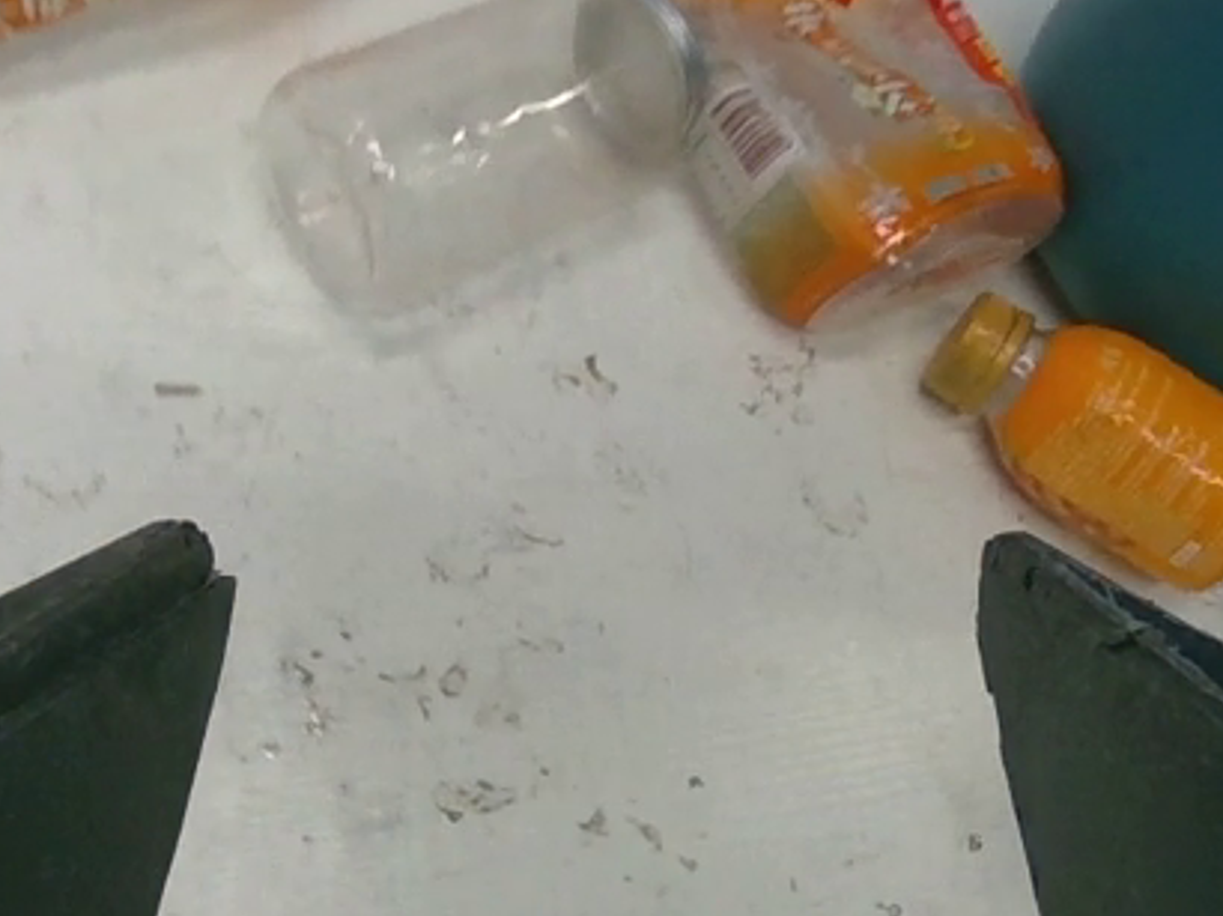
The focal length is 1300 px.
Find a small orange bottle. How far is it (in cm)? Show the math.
Location: (1158, 466)
Endpoints: (1055, 518), (1159, 354)
Span in pixels = √((1159 − 1055)² + (518 − 354)²) = 194 px
True span ≈ 6.3 cm
Depth = focal length × true span ÷ span in pixels = 1300 × 6.3 ÷ 194 = 42.2 cm
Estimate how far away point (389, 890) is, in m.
0.33
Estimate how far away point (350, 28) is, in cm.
43.0
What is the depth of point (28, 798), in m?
0.10
